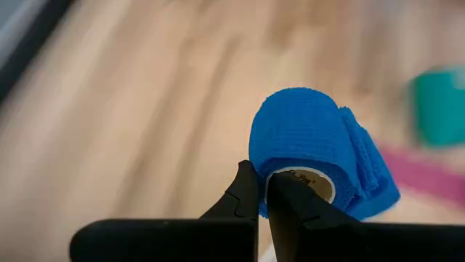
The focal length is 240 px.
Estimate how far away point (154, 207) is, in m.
0.24
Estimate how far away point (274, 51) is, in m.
0.34
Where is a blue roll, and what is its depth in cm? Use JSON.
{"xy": [309, 135], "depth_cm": 9.7}
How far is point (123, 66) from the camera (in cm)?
28.4
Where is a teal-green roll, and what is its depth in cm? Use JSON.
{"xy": [438, 87], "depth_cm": 31.9}
